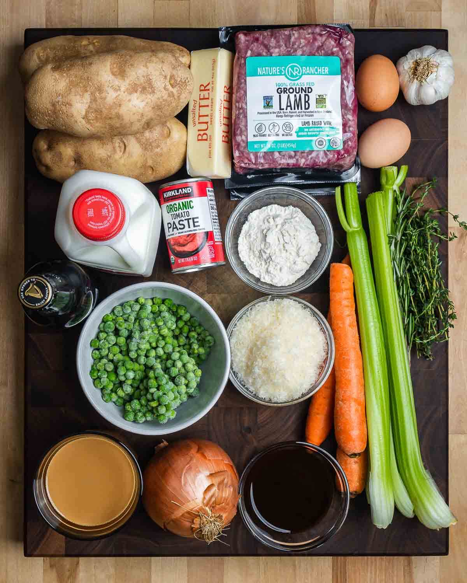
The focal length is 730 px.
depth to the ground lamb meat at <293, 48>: 68.5 centimeters
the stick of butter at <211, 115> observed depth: 69.1 centimeters
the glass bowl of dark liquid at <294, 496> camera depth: 68.9 centimeters
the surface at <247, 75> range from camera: 68.5 centimeters
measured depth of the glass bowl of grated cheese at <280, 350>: 67.4 centimeters
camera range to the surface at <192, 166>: 69.7 centimeters
